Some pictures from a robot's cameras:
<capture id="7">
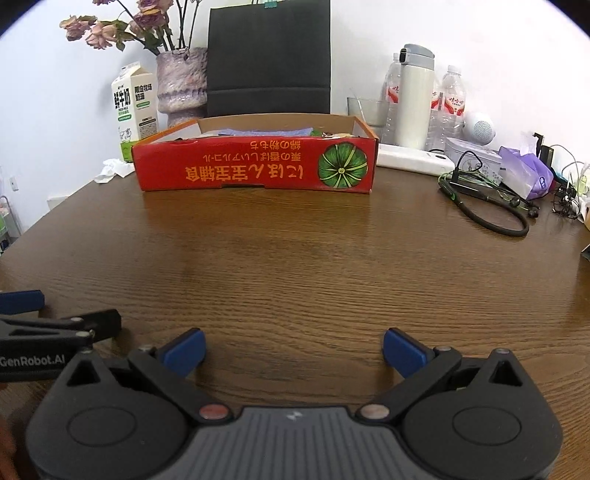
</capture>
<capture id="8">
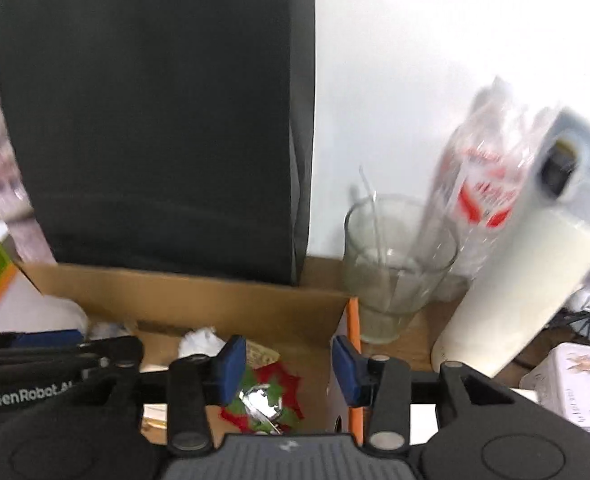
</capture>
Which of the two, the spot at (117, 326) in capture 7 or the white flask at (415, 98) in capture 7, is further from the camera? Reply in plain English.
Probably the white flask at (415, 98) in capture 7.
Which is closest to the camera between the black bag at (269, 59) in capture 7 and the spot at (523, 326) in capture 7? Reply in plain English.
The spot at (523, 326) in capture 7 is in front.
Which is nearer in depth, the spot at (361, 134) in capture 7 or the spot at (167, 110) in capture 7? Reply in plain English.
That's the spot at (361, 134) in capture 7.
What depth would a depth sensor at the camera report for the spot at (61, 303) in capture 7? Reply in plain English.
It's roughly 17.2 cm from the lens.
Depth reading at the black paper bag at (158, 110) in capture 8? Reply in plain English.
17.3 cm, roughly.
